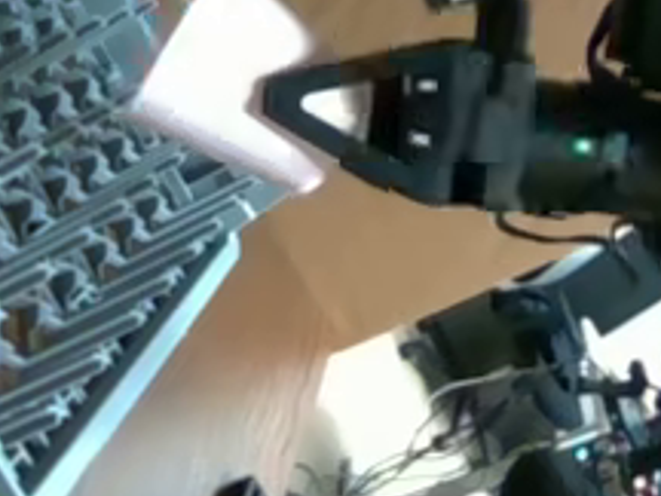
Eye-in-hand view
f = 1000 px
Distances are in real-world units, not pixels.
Between the spot at pixel [454, 280] and the spot at pixel [237, 485], what's the distance?

Straight line: 386mm.

distance from camera to the spot at pixel [270, 347]?

Roughly 924mm.

The spot at pixel [414, 384] vs the spot at pixel [237, 485]: is the first one nearer the camera? Return a boolean.

false

Does the spot at pixel [74, 258] or the spot at pixel [454, 280] sit farther from the camera?

The spot at pixel [454, 280] is more distant.

I need to know: is the spot at pixel [102, 130] over 1000mm from the camera? Return a boolean.

false

